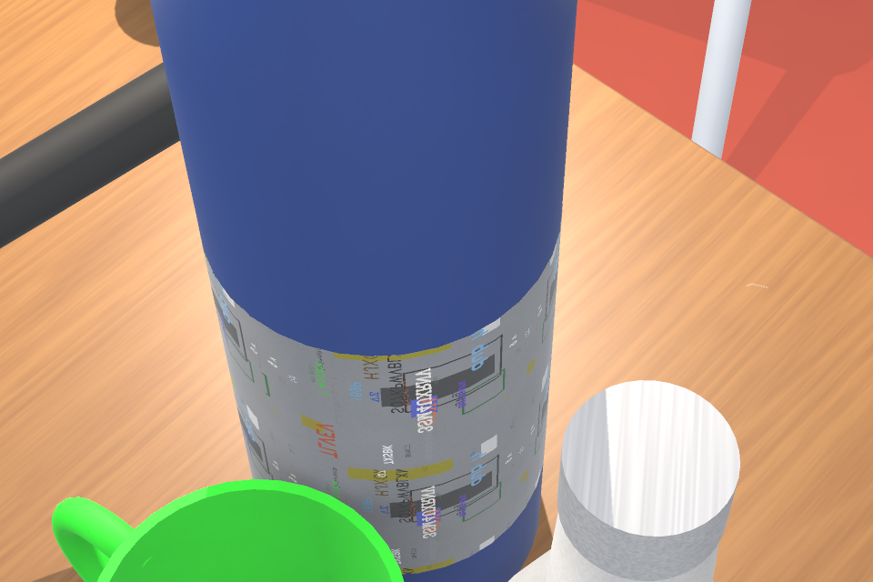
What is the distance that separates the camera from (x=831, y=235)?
1.973ft

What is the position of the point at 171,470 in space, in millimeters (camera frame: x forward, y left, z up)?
(553, 85, -58)

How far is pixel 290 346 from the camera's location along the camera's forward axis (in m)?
0.398

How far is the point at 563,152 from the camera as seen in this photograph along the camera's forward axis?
1.257 feet

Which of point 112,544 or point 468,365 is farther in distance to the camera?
point 112,544

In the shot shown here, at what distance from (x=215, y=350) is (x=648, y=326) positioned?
14.6 centimetres

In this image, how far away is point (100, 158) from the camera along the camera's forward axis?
0.483m

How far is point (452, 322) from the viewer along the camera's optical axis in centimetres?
38.8

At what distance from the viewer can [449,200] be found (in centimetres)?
35.0

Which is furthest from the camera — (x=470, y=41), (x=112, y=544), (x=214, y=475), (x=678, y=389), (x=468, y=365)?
(x=214, y=475)

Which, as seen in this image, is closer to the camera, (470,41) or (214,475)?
(470,41)

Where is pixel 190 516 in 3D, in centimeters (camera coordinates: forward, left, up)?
(45.4, 6.5, -6.0)

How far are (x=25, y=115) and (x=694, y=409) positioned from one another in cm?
40.4

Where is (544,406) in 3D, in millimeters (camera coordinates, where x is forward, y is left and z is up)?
(470, -29, -31)

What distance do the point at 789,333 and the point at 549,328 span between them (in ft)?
0.546

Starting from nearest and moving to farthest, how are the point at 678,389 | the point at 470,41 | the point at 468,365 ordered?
the point at 678,389 → the point at 470,41 → the point at 468,365

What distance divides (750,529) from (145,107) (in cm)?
22.6

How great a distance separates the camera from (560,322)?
0.583m

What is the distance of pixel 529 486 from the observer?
49.2 cm

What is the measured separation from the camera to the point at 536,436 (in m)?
0.473

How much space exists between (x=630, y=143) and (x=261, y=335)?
10.16 inches

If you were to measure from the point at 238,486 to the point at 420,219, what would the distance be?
0.129 metres

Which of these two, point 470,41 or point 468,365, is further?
point 468,365
